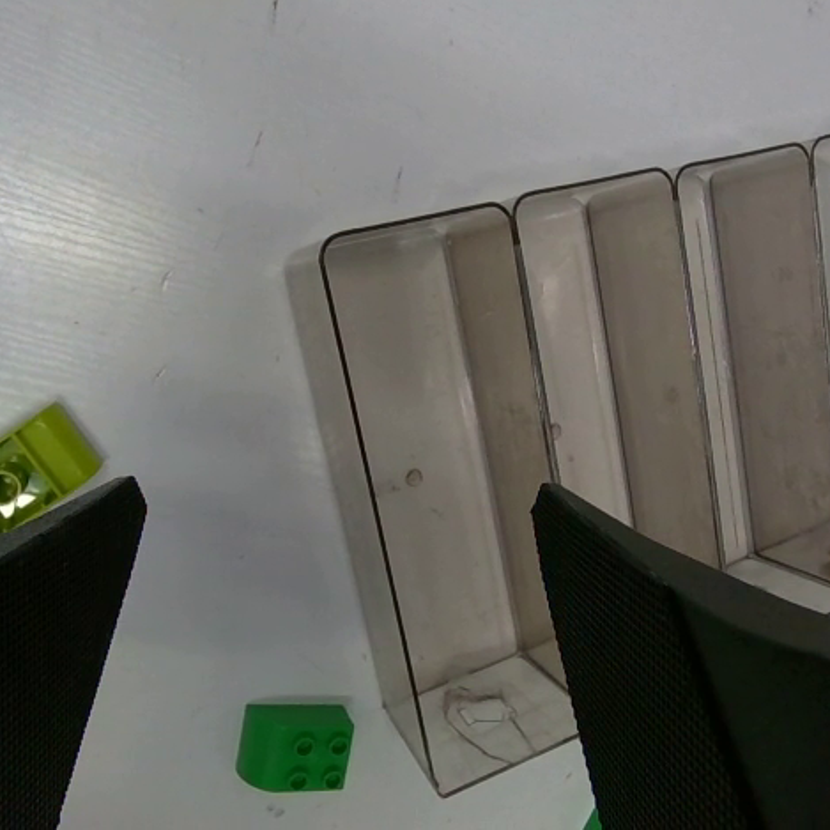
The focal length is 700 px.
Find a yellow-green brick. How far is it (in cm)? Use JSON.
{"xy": [20, 476], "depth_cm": 25.7}
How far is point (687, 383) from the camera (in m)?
0.31
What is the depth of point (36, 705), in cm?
10.3
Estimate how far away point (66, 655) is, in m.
0.11
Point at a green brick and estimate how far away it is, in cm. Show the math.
Location: (296, 747)
Endpoints: (239, 747), (351, 747)
Span in pixels = 351 − 239 = 112 px
Physical span ≈ 5.0 cm
Distance = focal length × physical span / span in pixels = 700 × 5.0 / 112 = 31.2 cm
